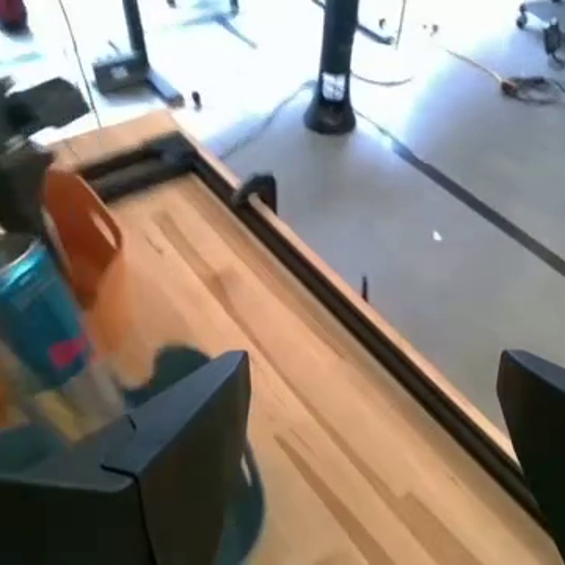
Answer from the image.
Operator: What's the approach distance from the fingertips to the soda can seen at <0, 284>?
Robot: roughly 126 millimeters
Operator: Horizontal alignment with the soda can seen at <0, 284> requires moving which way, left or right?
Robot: left
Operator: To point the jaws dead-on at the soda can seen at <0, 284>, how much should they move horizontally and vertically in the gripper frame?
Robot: left 167 millimeters and down 28 millimeters
